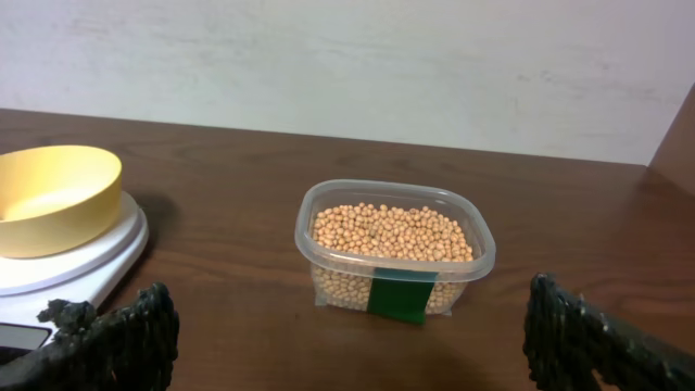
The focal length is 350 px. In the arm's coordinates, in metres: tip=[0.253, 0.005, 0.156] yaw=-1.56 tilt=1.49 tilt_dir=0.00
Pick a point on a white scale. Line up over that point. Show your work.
White scale: at (76, 276)
Spot straight below the gripper: below the picture
Error right in the picture ≈ -0.201 m
Error up in the picture ≈ 0.140 m
Picture right, in the arm's axes = (cos(yaw), sin(yaw)) = (cos(-1.56), sin(-1.56)) = (0.011, -1.000)
Picture up, in the arm's axes = (-sin(yaw), cos(yaw)) = (1.000, 0.011)
Move = error right × picture right + error up × picture up = -0.201 × (0.011, -1.000) + 0.140 × (1.000, 0.011) = (0.138, 0.203) m
New position = tip + move = (0.253, 0.005) + (0.138, 0.203) = (0.391, 0.208) m
Length of the move = √(0.138² + 0.203²) = 0.245 m
Lined up before the move (within 0.02 m)? 0.245 ≥ 0.02, so no
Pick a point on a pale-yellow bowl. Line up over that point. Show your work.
Pale-yellow bowl: at (59, 179)
Spot straight below the gripper: below the picture
Error right in the picture ≈ -0.260 m
Error up in the picture ≈ 0.222 m
Picture right, in the arm's axes = (cos(yaw), sin(yaw)) = (cos(-1.56), sin(-1.56)) = (0.011, -1.000)
Picture up, in the arm's axes = (-sin(yaw), cos(yaw)) = (1.000, 0.011)
Move = error right × picture right + error up × picture up = -0.260 × (0.011, -1.000) + 0.222 × (1.000, 0.011) = (0.219, 0.262) m
New position = tip + move = (0.253, 0.005) + (0.219, 0.262) = (0.472, 0.267) m
Length of the move = √(0.219² + 0.262²) = 0.341 m
Lined up before the move (within 0.02 m)? 0.341 ≥ 0.02, so no
